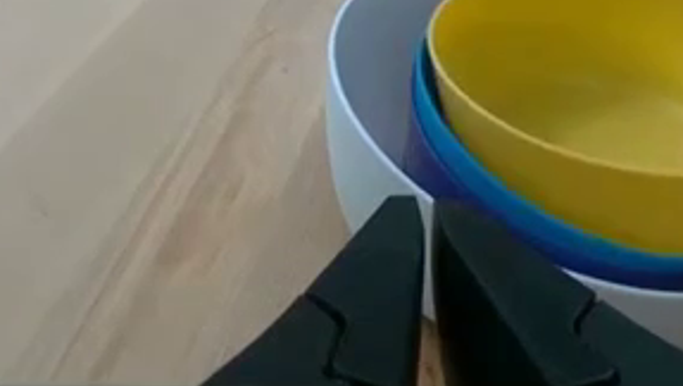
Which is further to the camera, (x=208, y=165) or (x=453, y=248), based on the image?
(x=208, y=165)

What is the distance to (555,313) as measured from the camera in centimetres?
7.1

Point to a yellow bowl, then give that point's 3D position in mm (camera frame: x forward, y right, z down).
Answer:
(629, 117), at (276, 105, -27)

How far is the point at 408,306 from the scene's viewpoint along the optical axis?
0.242 ft

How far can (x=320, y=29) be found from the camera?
13.64 inches

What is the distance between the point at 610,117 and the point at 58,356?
198mm

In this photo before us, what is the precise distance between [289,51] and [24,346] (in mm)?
167

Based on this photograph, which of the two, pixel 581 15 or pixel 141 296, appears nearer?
pixel 141 296

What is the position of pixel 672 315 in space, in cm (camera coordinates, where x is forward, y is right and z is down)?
(19.8, 8.5, 3.1)

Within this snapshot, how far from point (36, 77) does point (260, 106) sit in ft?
0.27

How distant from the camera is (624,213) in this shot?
0.20 meters

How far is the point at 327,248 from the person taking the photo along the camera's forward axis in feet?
0.85

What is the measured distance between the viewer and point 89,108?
0.920ft

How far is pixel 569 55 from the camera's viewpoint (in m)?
0.28

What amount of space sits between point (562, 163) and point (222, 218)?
116 mm

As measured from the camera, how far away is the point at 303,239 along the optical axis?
259mm

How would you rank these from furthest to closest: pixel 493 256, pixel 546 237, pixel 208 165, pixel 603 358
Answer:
pixel 208 165, pixel 546 237, pixel 493 256, pixel 603 358

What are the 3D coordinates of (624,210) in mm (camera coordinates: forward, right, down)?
(196, 72, 4)

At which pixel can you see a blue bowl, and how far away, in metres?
(546, 225), 0.198 metres
